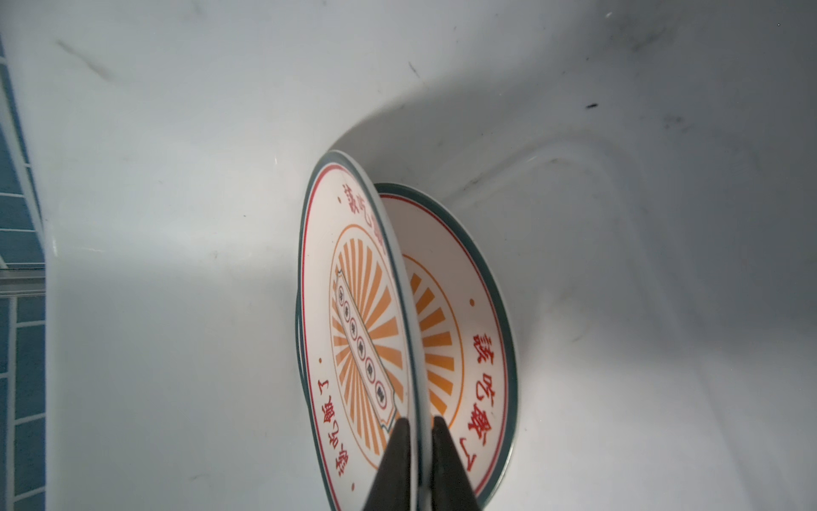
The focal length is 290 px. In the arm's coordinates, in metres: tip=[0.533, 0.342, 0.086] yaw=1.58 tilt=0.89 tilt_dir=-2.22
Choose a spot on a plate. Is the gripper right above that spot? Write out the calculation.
Plate: pixel (469, 355)
Going straight down, the gripper lands at: (471, 396)
Error right in the image ≈ -0.001 m
Error up in the image ≈ 0.016 m
Image right, in the arm's axes = (cos(yaw), sin(yaw)) = (cos(1.58), sin(1.58)) = (-0.009, 1.000)
Image up, in the arm's axes = (-sin(yaw), cos(yaw)) = (-1.000, -0.009)
Move = error right × image right + error up × image up = -0.001 × (-0.009, 1.000) + 0.016 × (-1.000, -0.009) = (-0.016, -0.001) m
Goal = tip + move = (0.533, 0.342) + (-0.016, -0.001) = (0.517, 0.341) m
Distance to move = √((-0.016)² + (-0.001)²) = 0.016 m
Lined up (within 0.02 m)? 0.016 < 0.02, so yes
